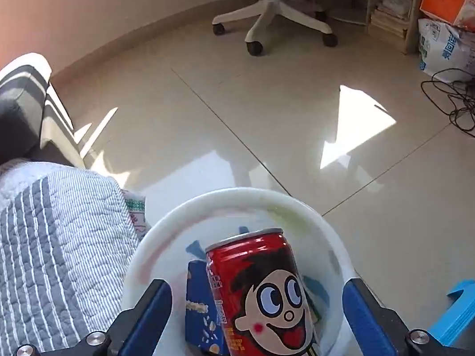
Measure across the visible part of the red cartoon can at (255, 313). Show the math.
Real size: about 4.3 cm
Endpoints: (220, 323), (306, 299)
Apparent size = sqrt((306 - 220)^2 + (323 - 299)^2) = 89 px
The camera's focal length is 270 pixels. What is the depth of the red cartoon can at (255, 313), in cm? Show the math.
Depth = focal length * real size / apparent size = 270 * 4.3 / 89 = 13.0 cm
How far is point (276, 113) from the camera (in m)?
0.754
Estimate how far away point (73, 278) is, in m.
0.247
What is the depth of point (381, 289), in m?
0.481
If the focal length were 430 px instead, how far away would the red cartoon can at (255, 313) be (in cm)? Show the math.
Depth = focal length * real size / apparent size = 430 * 4.3 / 89 = 20.8 cm
